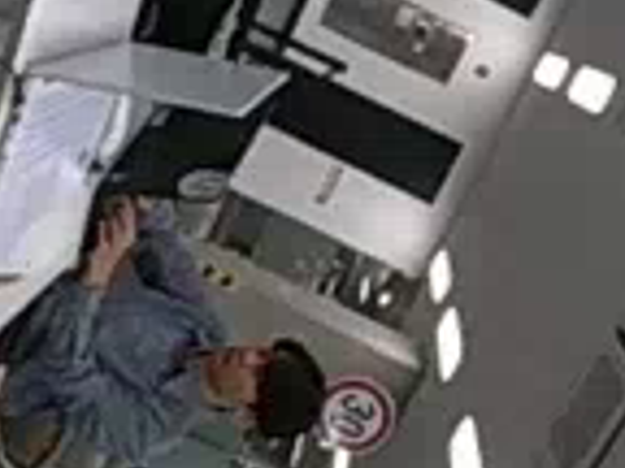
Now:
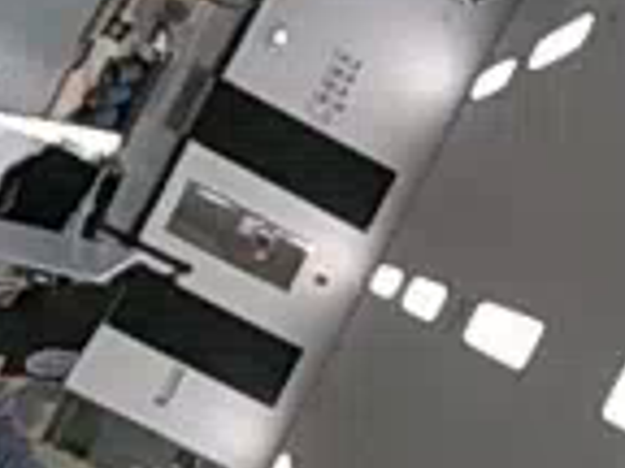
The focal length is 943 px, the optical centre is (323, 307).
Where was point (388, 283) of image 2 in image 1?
[553, 73]
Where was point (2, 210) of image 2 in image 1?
[144, 33]
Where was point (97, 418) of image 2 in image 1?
[259, 216]
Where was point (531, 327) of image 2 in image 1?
out of view
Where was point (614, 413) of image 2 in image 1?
out of view
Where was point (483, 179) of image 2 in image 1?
out of view
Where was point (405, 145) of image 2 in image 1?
out of view
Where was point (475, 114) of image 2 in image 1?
out of view
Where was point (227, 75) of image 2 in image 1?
out of view
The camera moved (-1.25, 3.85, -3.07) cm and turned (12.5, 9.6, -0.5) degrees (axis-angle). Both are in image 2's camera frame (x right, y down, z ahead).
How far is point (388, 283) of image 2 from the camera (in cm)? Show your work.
Same point in image 1: (553, 73)
Lens distortion: small
Corrected for the turn = (553, 73) rotated by (-12.5, -9.6, 0.5) degrees = (387, 288)
Shift in y = 288 - 283 = 5 px, too small to triangulate
Estimated depth ≈ 900.6 cm
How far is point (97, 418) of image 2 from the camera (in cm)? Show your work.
Same point in image 1: (259, 216)
Lens distortion: small
Corrected for the turn = (259, 216) rotated by (-12.5, -9.6, 0.5) degrees = (96, 422)
Shift in y = 422 - 418 = 4 px, too small to triangulate
Estimated depth ≈ 988.9 cm
